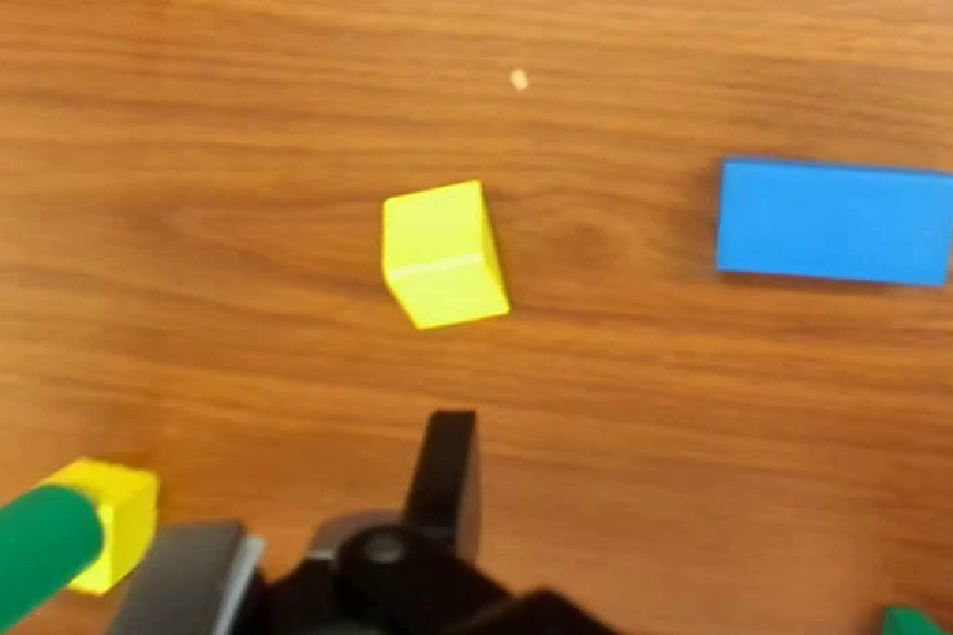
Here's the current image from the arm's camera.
Operator: Longest side of the blue block seen at (819,221) — how long? Answer in a sentence.
Robot: End to end, the blue block seen at (819,221) spans about 6.2 centimeters.
Operator: need width of the yellow block seen at (437,251)
Answer in a sentence.
Robot: The true width of the yellow block seen at (437,251) is 3.3 centimeters.
Operator: How far is the blue block seen at (819,221) away from the yellow block seen at (437,251)? Answer in a sentence.
Robot: The actual distance between the blue block seen at (819,221) and the yellow block seen at (437,251) is close to 10.8 centimeters.
Operator: The blue block seen at (819,221): how wide? Answer in a sentence.
Robot: Width-wise, the blue block seen at (819,221) comes in at 3.1 centimeters.
